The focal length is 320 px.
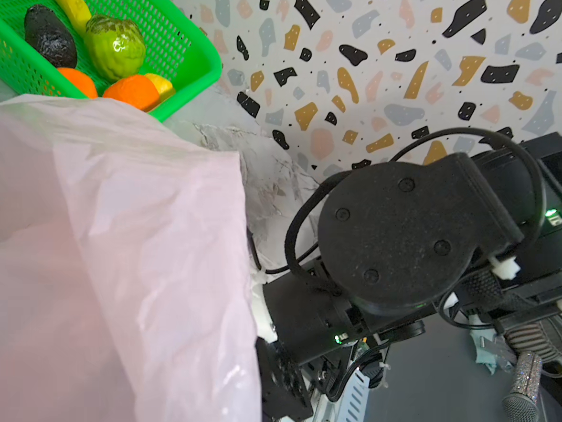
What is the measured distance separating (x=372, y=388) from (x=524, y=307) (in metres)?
0.320

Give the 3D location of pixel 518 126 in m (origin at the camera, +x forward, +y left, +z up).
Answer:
(0.598, -0.375, 0.124)

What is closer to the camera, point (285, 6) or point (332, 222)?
point (332, 222)

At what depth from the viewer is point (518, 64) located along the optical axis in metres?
0.564

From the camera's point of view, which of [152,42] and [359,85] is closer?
[152,42]

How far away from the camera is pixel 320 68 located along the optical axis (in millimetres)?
640

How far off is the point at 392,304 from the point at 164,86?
0.413 meters

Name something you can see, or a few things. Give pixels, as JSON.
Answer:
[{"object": "film", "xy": [76, 280]}]

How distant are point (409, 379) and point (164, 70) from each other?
597mm

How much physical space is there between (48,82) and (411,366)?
2.004ft

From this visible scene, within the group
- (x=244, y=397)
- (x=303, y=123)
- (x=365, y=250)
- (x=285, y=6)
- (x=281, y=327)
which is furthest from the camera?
(x=303, y=123)

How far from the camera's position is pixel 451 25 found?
1.849 ft

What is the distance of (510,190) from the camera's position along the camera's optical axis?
0.202 meters

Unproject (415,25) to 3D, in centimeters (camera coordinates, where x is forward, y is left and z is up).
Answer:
(57.4, -20.6, 27.2)

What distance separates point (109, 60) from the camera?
405 mm

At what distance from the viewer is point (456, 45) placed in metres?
0.573

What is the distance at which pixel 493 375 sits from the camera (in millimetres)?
685

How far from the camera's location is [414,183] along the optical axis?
0.480 ft
